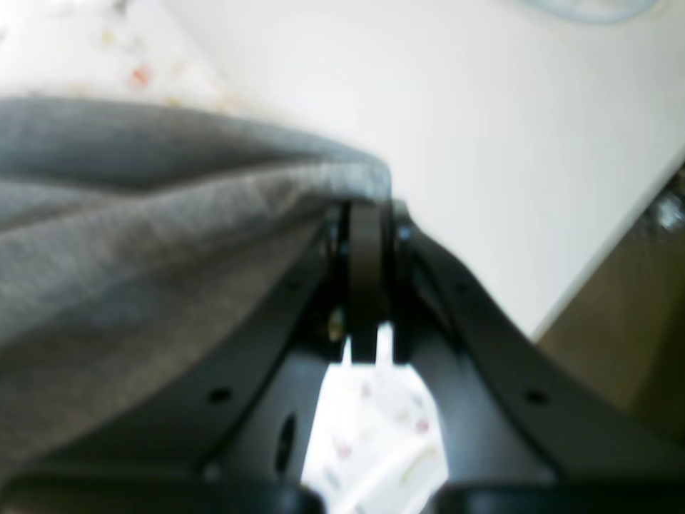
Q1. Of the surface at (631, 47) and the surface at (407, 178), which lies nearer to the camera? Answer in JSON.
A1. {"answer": "surface at (407, 178)"}

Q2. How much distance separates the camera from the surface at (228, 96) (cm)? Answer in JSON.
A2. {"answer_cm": 21.4}

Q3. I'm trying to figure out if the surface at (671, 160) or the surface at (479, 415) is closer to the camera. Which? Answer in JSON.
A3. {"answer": "surface at (479, 415)"}

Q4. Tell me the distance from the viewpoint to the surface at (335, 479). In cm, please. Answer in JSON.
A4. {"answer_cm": 21.5}

